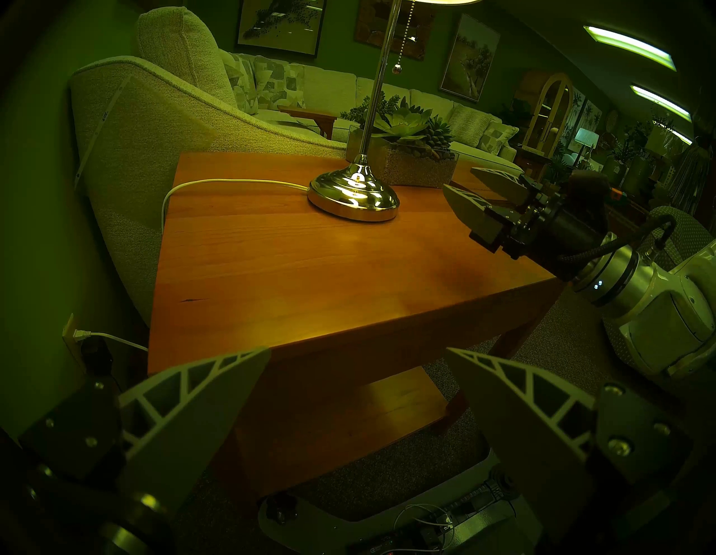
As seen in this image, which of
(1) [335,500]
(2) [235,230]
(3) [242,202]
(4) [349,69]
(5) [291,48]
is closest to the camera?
(2) [235,230]

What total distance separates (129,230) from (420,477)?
3.436ft

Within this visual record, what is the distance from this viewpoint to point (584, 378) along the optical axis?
1.200 m

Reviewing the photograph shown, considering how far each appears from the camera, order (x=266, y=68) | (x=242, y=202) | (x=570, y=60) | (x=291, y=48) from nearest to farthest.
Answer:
(x=242, y=202) < (x=266, y=68) < (x=291, y=48) < (x=570, y=60)

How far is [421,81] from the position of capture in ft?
9.383

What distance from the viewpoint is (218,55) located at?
619mm

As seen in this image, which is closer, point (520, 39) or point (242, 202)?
point (242, 202)

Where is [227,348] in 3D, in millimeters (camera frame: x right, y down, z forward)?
(-90, 48, 181)

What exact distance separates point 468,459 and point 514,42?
4511 millimetres

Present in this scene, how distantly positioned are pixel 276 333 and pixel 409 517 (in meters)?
0.711

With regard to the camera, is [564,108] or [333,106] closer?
[333,106]

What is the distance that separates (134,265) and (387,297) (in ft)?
2.469

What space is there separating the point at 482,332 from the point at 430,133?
0.453m

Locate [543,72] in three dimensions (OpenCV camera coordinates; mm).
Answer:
(2461, -2722, 2920)

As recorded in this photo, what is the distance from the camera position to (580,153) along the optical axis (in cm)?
364.9

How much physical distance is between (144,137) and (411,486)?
1.111m

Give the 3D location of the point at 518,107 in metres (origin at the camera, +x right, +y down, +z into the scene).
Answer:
(2.183, -2.320, 3.253)

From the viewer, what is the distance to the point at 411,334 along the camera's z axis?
0.271 m

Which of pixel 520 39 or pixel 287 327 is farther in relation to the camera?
pixel 520 39

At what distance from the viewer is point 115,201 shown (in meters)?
0.547

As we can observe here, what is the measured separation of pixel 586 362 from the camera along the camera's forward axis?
4.269 ft

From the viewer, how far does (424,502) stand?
24.86 inches

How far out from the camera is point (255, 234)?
1.023 ft
